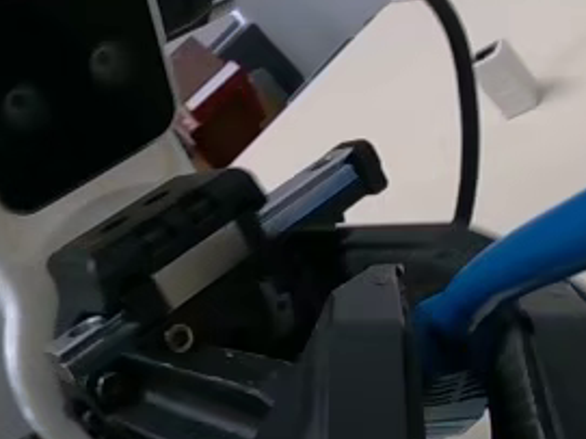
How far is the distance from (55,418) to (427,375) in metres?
0.100

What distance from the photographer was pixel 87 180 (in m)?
0.160

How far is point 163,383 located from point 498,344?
7.4cm

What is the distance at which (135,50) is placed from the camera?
0.158m

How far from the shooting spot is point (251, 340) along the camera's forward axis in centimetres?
15.5

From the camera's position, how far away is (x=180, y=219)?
15.5 centimetres

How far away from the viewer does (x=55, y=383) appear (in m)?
0.165

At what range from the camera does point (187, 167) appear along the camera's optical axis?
0.178m

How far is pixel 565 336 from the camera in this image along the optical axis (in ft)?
0.246

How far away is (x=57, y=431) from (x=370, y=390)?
0.113 m

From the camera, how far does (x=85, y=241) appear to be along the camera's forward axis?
0.157 m

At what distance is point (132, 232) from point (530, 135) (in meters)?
0.283

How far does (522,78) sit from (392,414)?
366 mm

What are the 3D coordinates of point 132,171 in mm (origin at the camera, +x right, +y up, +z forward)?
(-31, 9, 168)

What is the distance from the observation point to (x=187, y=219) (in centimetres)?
15.5

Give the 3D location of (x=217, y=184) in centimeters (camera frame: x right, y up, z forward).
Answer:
(-1.4, 0.6, 16.1)

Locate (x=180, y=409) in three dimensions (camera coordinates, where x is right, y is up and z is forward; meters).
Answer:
(-0.017, -0.030, 0.135)
